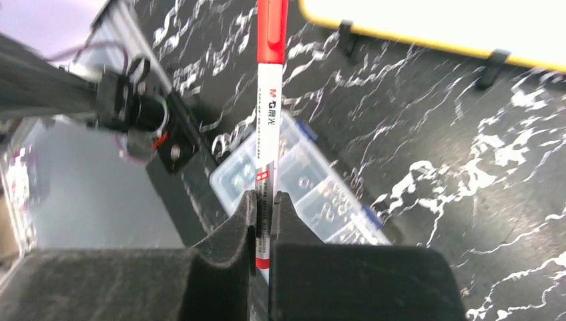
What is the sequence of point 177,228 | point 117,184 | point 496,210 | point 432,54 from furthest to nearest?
point 117,184
point 177,228
point 432,54
point 496,210

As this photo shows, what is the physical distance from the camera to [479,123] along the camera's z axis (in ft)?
0.923

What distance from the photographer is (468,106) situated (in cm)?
28.7

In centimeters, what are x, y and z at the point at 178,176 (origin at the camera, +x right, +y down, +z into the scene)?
(-16.8, 2.0, 46.1)

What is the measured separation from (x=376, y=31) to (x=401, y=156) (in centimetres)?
13.7

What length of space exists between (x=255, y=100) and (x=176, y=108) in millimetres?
150

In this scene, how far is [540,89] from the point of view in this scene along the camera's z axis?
0.262 metres

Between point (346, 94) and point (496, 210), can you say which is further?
point (346, 94)

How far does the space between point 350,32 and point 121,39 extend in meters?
0.473

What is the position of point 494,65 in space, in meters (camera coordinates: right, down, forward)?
(0.187, -0.087, 0.253)

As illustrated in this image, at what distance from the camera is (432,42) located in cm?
28.4

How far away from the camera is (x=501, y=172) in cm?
27.0

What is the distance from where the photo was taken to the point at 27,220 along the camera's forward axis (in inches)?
26.66

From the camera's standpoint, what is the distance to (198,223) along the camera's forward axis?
43.4 cm

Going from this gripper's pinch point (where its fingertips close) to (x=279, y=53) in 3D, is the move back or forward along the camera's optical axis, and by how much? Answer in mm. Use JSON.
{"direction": "back", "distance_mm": 38}

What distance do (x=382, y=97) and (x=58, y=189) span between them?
69.2 centimetres

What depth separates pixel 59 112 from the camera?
0.323m

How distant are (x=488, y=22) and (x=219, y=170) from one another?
12.26 inches

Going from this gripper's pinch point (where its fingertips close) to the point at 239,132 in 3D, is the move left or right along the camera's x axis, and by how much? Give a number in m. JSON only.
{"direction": "left", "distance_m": 0.055}

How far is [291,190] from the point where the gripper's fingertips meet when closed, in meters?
0.182

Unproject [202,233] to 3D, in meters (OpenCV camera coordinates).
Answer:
(-0.120, 0.103, 0.428)

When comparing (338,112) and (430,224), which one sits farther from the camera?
(338,112)

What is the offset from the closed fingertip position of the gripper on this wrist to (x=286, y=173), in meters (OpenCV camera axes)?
(0.011, -0.006, 0.184)

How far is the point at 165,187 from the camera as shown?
1.554 feet

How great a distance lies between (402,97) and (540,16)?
0.411 ft

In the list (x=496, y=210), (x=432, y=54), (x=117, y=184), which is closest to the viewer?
(x=496, y=210)

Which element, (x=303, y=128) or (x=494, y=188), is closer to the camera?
(x=494, y=188)
